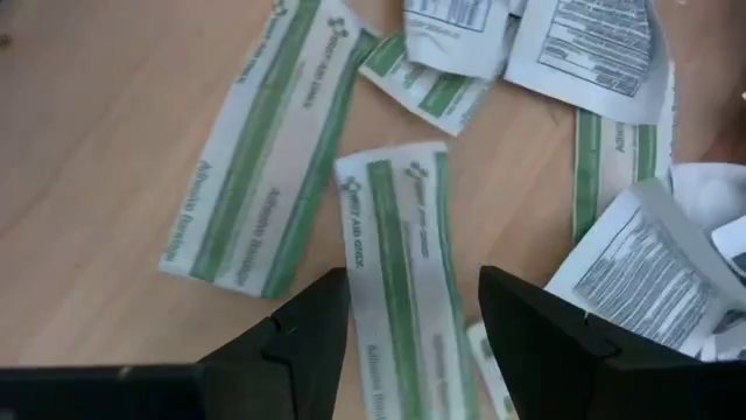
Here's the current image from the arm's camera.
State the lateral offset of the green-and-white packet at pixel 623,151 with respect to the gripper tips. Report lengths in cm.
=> right by 6.4
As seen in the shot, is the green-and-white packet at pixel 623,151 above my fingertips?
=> yep
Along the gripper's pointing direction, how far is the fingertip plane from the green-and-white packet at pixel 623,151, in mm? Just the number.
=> 16
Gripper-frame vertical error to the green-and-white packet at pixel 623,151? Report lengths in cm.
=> up by 3.5
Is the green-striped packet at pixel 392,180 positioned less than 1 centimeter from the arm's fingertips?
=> nope
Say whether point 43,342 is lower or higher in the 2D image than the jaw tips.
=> lower
